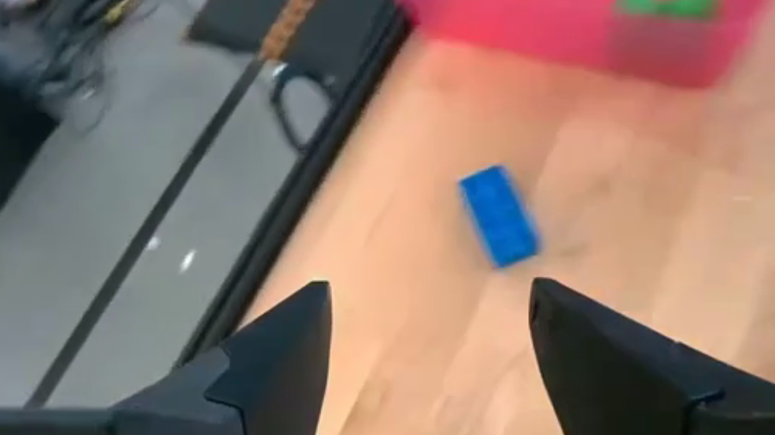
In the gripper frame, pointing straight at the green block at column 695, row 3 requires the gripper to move up.
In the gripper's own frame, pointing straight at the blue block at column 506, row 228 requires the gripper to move down.
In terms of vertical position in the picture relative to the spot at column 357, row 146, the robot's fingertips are further down.
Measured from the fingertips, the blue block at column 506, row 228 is 22.1 centimeters away.
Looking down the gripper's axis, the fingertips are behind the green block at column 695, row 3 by 24.8 centimeters.
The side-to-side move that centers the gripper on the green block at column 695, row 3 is 18.6 centimeters right.
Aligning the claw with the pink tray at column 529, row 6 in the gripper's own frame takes 8.7 centimeters right and 7.8 centimeters up.
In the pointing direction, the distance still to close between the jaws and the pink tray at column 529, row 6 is 27.0 centimeters.
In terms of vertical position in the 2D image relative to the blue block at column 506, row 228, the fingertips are further down.
